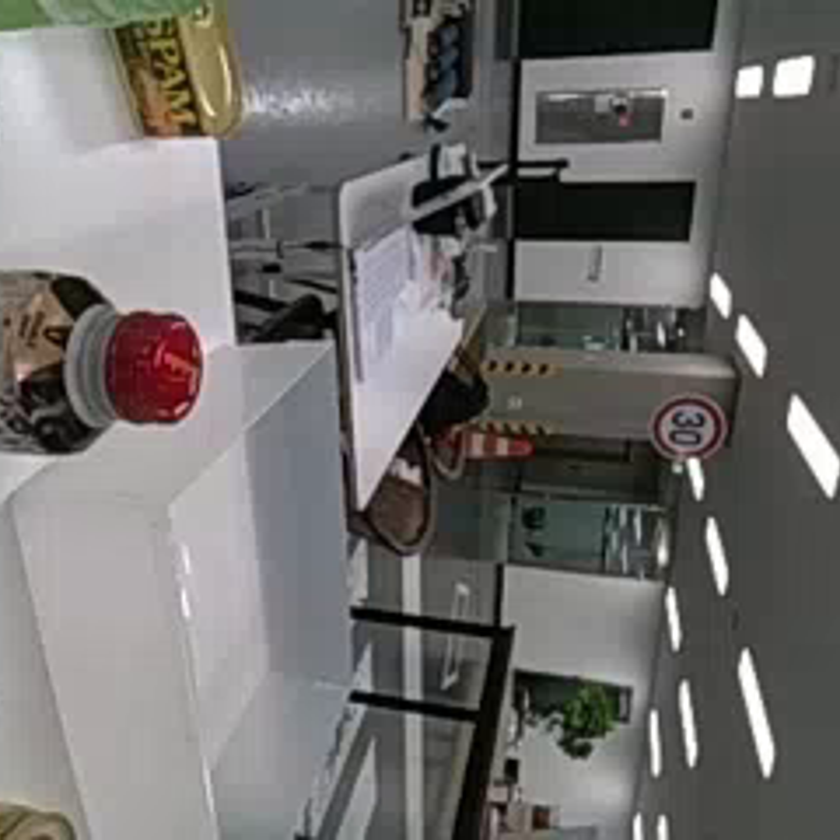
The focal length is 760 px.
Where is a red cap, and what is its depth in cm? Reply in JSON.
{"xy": [155, 355], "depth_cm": 24.4}
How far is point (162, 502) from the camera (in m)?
0.344
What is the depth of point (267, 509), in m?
0.648
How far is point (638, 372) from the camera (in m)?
8.240
